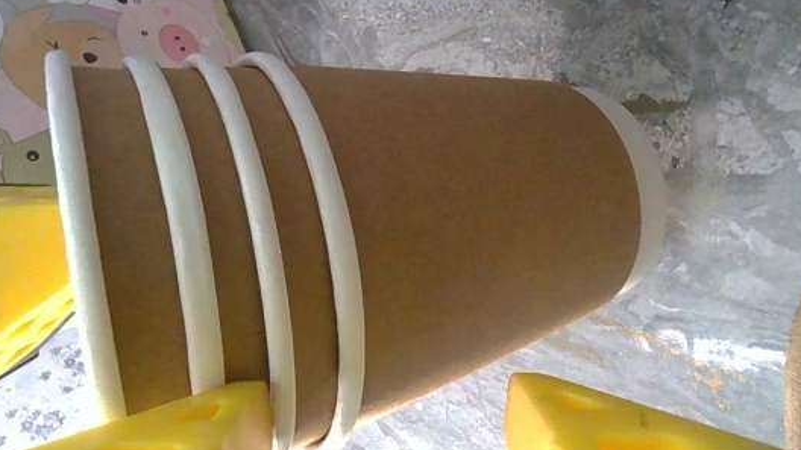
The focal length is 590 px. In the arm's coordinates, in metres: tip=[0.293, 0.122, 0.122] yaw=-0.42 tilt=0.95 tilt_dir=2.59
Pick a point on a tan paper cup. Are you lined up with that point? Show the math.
Tan paper cup: pixel (505, 199)
Going straight down, the gripper lands at: (724, 229)
Gap right in the picture ~ -0.011 m
Gap up in the picture ~ 0.022 m
Picture right, in the arm's axes = (cos(yaw), sin(yaw)) = (cos(-0.42), sin(-0.42)) = (0.913, -0.408)
Picture up, in the arm's axes = (-sin(yaw), cos(yaw)) = (0.408, 0.913)
Move = gap right * picture right + gap up * picture up = -0.011 * (0.913, -0.408) + 0.022 * (0.408, 0.913) = (-0.001, 0.025) m
New position = tip + move = (0.293, 0.122) + (-0.001, 0.025) = (0.292, 0.147) m
Length of the move = sqrt((-0.001)**2 + 0.025**2) = 0.025 m
Lined up (within 0.02 m)? 0.025 >= 0.02, so no
